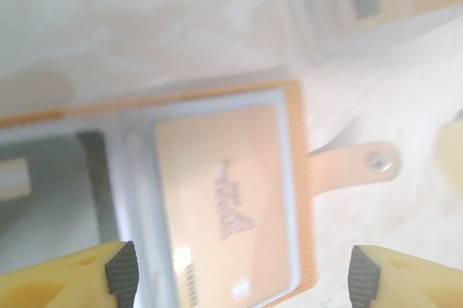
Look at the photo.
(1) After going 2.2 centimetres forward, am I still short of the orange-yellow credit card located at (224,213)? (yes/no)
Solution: Yes
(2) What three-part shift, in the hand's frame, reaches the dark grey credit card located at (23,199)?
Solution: Left: 7 centimetres, up: 0 centimetres, forward: 2 centimetres
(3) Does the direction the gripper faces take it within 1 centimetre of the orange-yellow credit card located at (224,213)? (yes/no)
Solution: No
